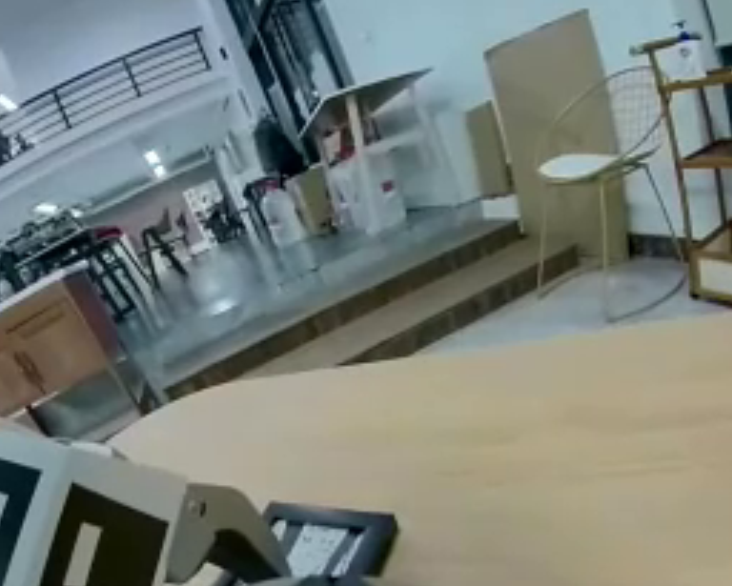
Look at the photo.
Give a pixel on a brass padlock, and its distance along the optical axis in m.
no brass padlock visible

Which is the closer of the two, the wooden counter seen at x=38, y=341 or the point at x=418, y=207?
the wooden counter seen at x=38, y=341

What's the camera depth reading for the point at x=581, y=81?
1.60 m

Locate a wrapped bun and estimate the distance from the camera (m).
not visible

